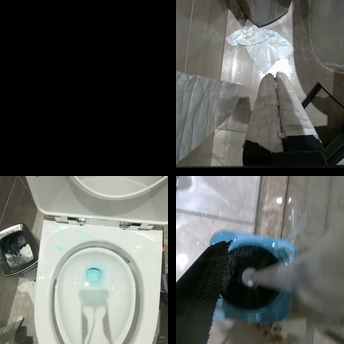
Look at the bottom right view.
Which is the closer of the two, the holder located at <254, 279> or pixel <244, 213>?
the holder located at <254, 279>

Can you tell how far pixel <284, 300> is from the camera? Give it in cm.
around 28.3 cm

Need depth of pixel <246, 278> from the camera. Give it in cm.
around 28.2 cm

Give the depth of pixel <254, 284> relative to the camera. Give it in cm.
around 28.2 cm

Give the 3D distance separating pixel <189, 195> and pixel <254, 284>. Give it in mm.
around 268 mm

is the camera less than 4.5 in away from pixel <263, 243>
no

